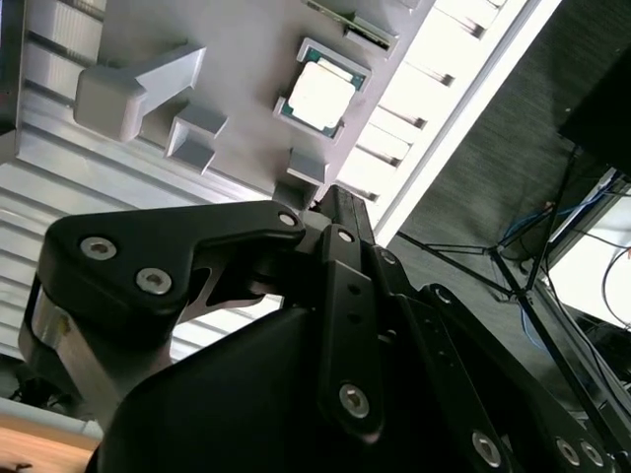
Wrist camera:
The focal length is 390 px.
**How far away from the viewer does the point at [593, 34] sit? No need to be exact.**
About 102cm.

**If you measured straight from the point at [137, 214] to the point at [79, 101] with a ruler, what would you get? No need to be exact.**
About 14cm apart.

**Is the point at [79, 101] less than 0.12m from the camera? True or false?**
False.

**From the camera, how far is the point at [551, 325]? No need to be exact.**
The depth is 105cm.

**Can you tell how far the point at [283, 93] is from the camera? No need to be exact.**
Roughly 32cm.

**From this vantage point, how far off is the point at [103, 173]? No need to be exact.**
37cm or so.

